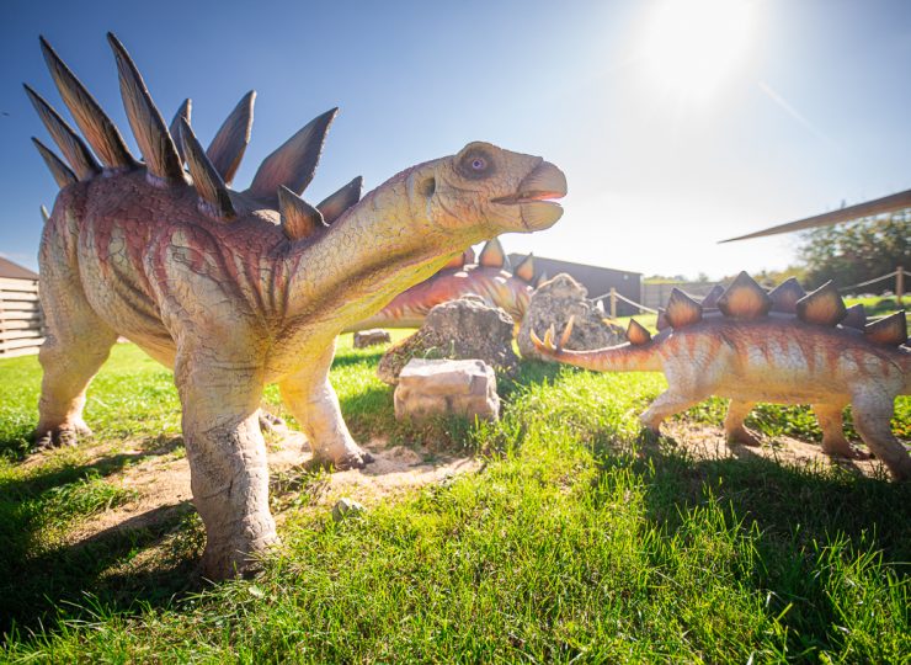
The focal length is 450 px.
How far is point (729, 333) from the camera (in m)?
2.36
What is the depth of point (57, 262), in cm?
210.4
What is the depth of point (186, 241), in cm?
160.2
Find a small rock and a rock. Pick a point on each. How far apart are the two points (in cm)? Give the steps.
Small rock: at (447, 389), depth ≈ 267.3 cm
Rock: at (457, 338), depth ≈ 364.5 cm
Difference across the image ≈ 30.2 cm
Depth difference = 364.5 - 267.3 = 97.2 cm
Distance = sqrt(difference across the image^2 + depth difference^2) = sqrt(30.2^2 + 97.2^2) = 101.8 cm
